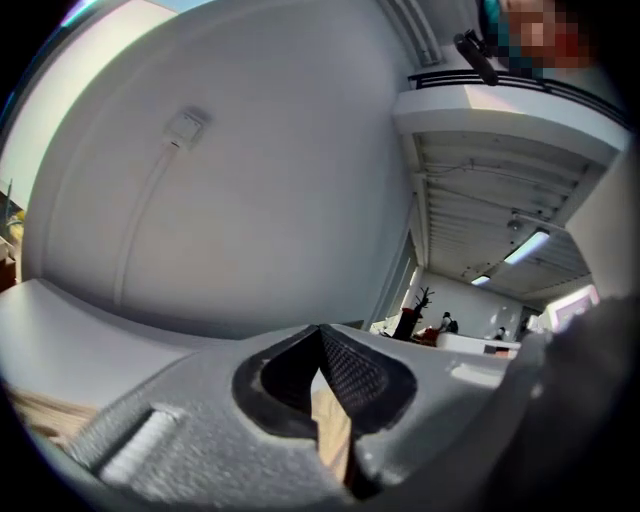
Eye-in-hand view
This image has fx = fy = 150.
Can you tell how far pixel [434, 304] is from the camera? A rough figure will do. Write numbers in words.
three hundred ninety-six centimetres
Can you tell how far pixel [303, 258] is from the camera? A rough figure will do. Write numbers in words.
sixty-four centimetres
Can you tell how far pixel [384, 230] is from the camera? A rough figure will do. Write numbers in words.
one hundred twenty-two centimetres
Can you tell how far pixel [386, 255] is from the camera? A rough figure will do. Write numbers in words.
one hundred forty-three centimetres
Can you tell how far pixel [375, 238] is from the camera? A rough figure will do. Write numbers in words.
one hundred thirteen centimetres
Can you tell how far pixel [197, 225] is from the camera? A rough figure will do. Write numbers in words.
thirty-four centimetres
In this picture, how far from the camera is pixel [371, 295]? A rough figure will do. Write numbers in words.
one hundred forty-one centimetres
Q: distance between pixel [303, 258] and pixel [434, 304]? A rough figure will do. Write numbers in words.
five hundred twenty-two centimetres
